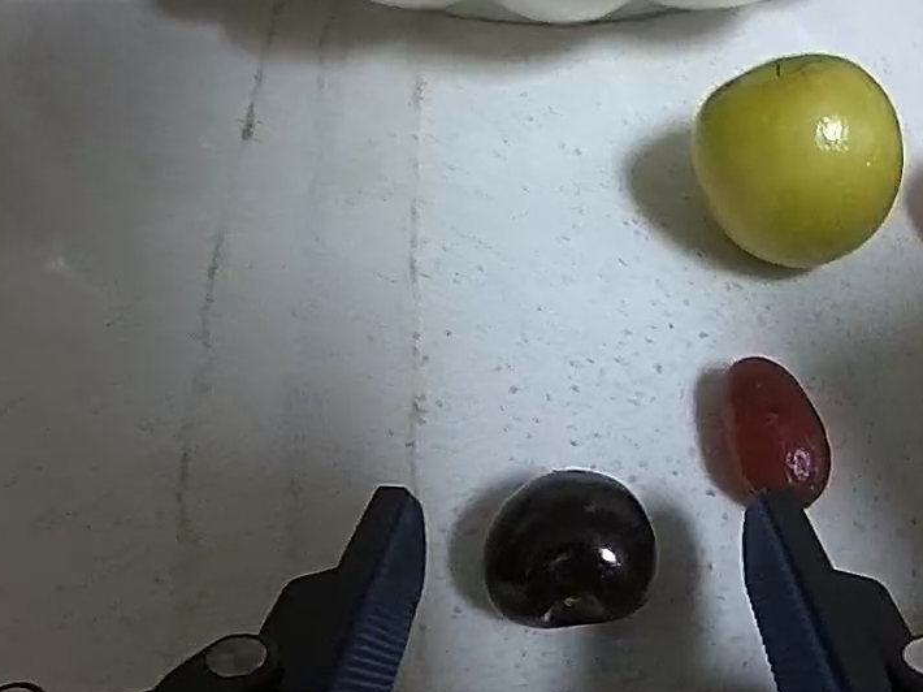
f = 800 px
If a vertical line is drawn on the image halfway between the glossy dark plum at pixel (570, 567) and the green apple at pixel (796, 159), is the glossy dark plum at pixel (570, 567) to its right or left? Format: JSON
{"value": "left"}
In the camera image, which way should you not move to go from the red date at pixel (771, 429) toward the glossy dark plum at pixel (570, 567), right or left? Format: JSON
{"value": "right"}
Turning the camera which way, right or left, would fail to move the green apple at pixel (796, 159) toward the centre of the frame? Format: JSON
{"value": "left"}
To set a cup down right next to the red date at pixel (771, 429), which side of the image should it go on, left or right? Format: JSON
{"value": "right"}
